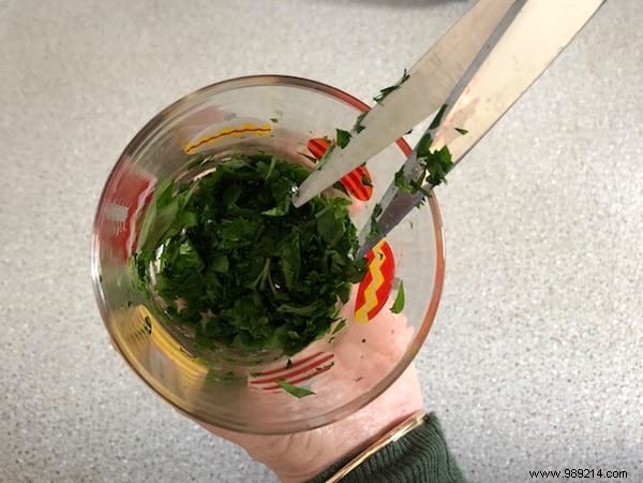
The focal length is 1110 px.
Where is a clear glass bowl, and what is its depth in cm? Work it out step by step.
Pixel: (365, 310)
Opposite edges: (185, 98), (340, 416)
Size in the image = sqrt((340 - 185)^2 + (416 - 98)^2) = 354 px
Real size ≈ 8.3 cm
Distance from the camera = focal length * real size / size in the image = 1110 * 8.3 / 354 = 26.0 cm
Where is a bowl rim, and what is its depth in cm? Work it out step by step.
Pixel: (331, 412)
Opposite edges: (180, 100), (357, 409)
Size in the image = sqrt((357 - 180)^2 + (409 - 100)^2) = 356 px
Real size ≈ 8.1 cm
Distance from the camera = focal length * real size / size in the image = 1110 * 8.1 / 356 = 25.3 cm
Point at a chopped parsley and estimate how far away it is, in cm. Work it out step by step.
Pixel: (248, 257)
Opposite edges: (140, 233), (361, 278)
Size in the image = sqrt((361 - 140)^2 + (278 - 233)^2) = 226 px
Real size ≈ 5.5 cm
Distance from the camera = focal length * real size / size in the image = 1110 * 5.5 / 226 = 27.0 cm
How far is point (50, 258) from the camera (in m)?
0.360
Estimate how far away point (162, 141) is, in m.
0.258
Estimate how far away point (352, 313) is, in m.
0.272
